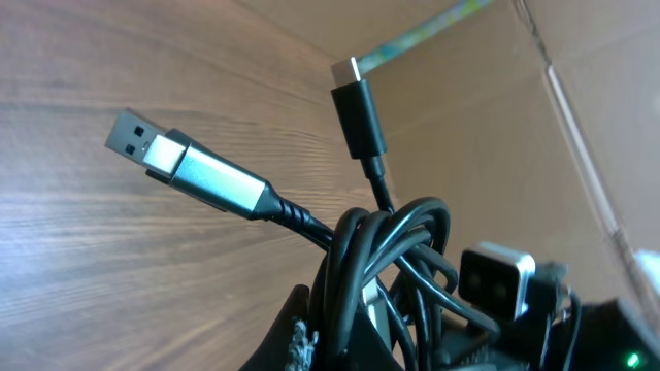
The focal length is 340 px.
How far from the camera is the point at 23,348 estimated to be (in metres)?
0.264

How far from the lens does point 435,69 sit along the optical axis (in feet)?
2.957

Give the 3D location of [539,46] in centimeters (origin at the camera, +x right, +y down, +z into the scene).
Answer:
(47.9, -31.9, 76.1)

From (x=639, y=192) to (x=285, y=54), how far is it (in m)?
0.775

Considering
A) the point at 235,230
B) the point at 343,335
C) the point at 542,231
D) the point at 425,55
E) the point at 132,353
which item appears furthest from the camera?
the point at 425,55

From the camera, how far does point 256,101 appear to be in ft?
1.929

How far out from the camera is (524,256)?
224mm

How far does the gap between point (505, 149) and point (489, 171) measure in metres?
0.063

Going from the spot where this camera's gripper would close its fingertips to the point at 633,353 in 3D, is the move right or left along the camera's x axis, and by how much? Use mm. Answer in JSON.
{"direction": "right", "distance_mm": 203}

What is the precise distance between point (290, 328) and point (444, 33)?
3.212 feet

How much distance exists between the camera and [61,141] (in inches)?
12.96

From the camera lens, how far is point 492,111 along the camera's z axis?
2.685ft

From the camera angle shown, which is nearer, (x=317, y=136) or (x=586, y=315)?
(x=586, y=315)

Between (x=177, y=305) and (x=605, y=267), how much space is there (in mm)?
814

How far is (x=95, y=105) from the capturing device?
0.365m

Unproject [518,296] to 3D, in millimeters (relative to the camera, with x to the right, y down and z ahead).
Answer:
(119, 70, 212)

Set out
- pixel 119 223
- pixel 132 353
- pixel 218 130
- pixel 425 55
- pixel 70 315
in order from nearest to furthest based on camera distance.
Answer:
pixel 70 315, pixel 132 353, pixel 119 223, pixel 218 130, pixel 425 55

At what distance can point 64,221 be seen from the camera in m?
0.311

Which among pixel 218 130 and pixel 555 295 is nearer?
pixel 555 295

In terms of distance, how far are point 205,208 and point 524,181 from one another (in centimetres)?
70.5

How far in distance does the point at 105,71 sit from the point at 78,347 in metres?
0.294

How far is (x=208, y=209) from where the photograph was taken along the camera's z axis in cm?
44.1

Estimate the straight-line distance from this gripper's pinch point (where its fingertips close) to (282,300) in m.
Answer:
0.426

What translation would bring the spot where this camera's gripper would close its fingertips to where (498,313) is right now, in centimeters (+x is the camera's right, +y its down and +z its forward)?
(11.2, 5.1, 12.6)

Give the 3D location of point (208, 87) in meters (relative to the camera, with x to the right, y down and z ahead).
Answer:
(-0.186, -0.151, 0.508)

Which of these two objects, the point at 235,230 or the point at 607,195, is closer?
the point at 235,230

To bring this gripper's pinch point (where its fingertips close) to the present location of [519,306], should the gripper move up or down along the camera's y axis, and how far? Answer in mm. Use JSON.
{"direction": "down", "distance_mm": 44}
